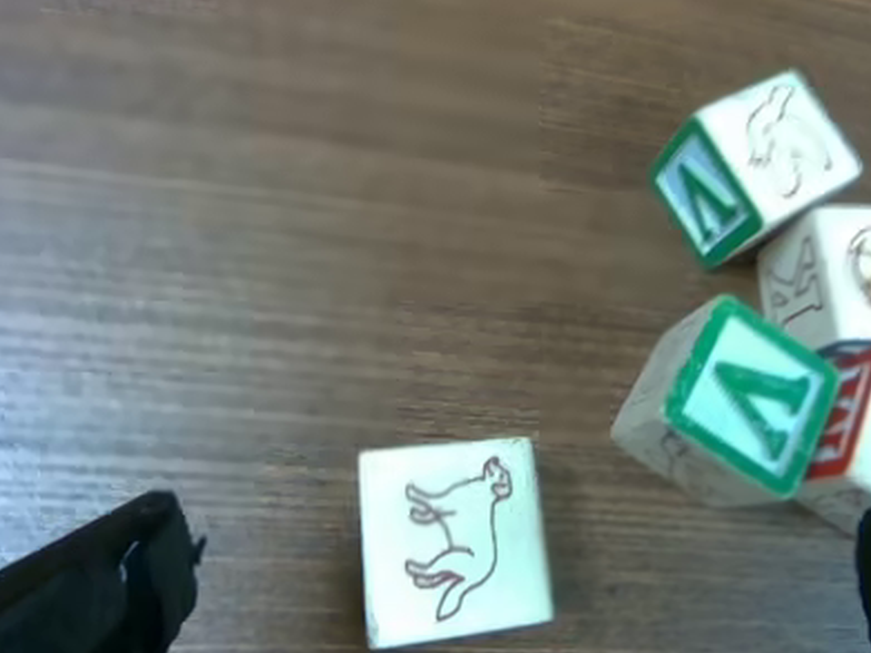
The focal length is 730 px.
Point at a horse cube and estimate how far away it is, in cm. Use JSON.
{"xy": [453, 520], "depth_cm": 12.0}
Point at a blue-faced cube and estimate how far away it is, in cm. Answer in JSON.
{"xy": [758, 159], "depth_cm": 15.9}
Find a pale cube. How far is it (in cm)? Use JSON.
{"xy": [854, 277], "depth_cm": 15.4}
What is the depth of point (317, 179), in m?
0.17
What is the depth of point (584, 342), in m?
0.17
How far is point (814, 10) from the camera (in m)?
0.22
